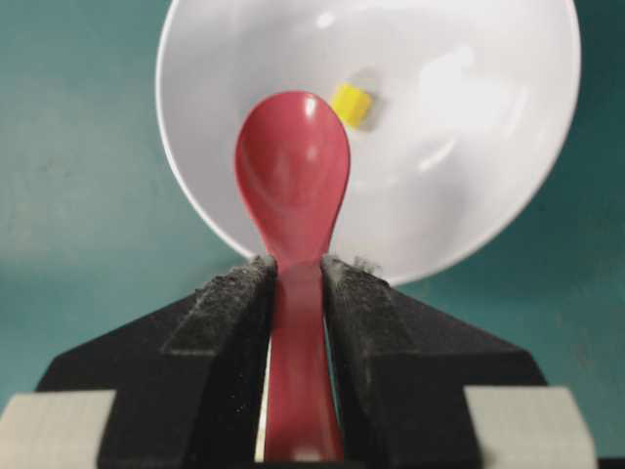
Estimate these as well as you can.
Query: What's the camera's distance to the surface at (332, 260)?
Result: About 0.147 metres.
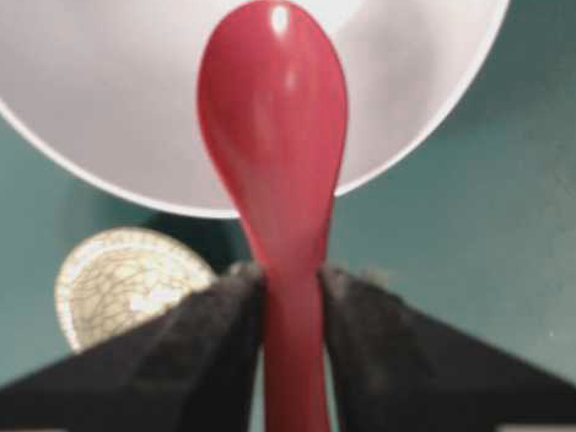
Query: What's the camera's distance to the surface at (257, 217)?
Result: About 0.157 metres.
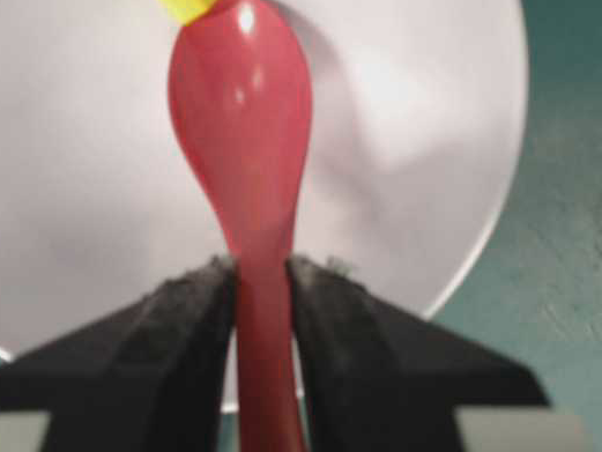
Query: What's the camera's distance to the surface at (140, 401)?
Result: About 0.080 metres.
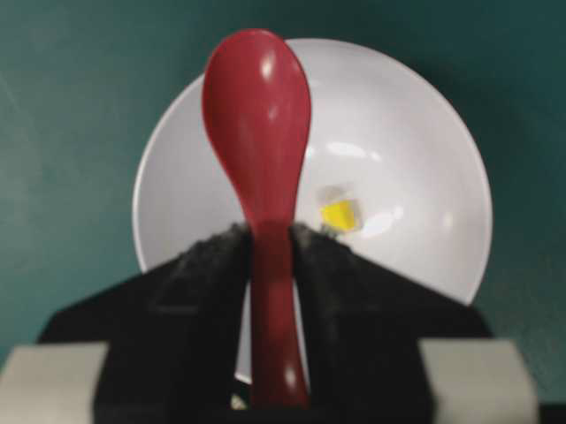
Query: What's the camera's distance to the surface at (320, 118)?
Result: About 0.291 metres.
